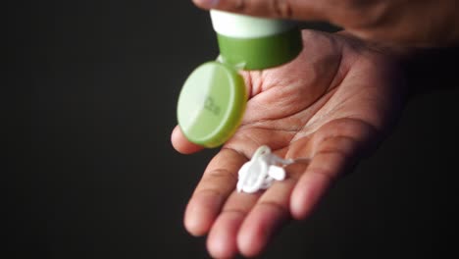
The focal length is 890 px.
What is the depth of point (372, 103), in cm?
43.8
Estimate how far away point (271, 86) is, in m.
0.485
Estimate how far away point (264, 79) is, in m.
0.489
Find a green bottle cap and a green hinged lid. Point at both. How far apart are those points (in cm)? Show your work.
Green bottle cap: at (255, 39), depth: about 39.4 cm
Green hinged lid: at (211, 104), depth: about 40.3 cm
Offset in the image plane: about 3.4 cm
Depth offset = 40.3 - 39.4 = 0.9 cm
Straight-line distance = sqrt(offset in the image plane^2 + depth offset^2) = sqrt(3.4^2 + 0.9^2) = 3.5 cm
